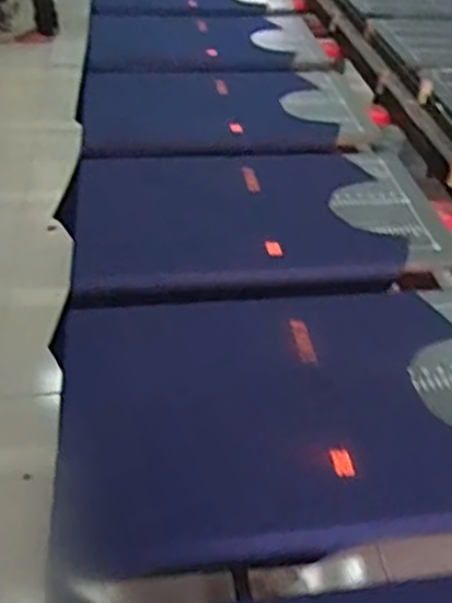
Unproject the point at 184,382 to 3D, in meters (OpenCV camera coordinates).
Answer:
(-0.050, 0.101, 0.983)

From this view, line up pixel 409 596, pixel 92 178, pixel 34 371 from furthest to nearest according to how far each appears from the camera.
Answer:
pixel 34 371 > pixel 92 178 > pixel 409 596

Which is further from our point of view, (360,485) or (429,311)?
(429,311)

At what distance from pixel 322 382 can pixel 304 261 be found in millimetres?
248

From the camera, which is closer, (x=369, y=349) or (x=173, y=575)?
(x=173, y=575)

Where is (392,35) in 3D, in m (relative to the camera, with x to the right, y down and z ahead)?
(0.454, -0.725, 2.095)

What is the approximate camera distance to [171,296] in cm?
106.9

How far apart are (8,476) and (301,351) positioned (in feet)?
3.531

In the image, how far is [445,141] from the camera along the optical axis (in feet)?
5.341

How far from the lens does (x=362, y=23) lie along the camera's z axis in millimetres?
2075

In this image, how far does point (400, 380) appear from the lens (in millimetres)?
947

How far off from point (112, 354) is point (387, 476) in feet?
1.239

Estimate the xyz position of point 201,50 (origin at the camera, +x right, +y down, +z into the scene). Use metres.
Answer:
(-0.055, -0.603, 1.893)

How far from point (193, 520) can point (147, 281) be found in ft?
1.162

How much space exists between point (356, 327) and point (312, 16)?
180.8 cm

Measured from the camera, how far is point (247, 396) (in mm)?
962

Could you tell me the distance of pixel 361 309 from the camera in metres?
1.076

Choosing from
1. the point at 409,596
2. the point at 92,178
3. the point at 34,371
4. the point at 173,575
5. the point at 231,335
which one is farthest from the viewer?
the point at 34,371

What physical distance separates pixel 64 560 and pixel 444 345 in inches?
20.59

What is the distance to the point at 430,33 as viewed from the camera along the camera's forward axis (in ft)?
6.928

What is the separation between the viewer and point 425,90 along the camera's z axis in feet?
5.409

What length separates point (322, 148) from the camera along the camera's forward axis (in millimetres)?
1479
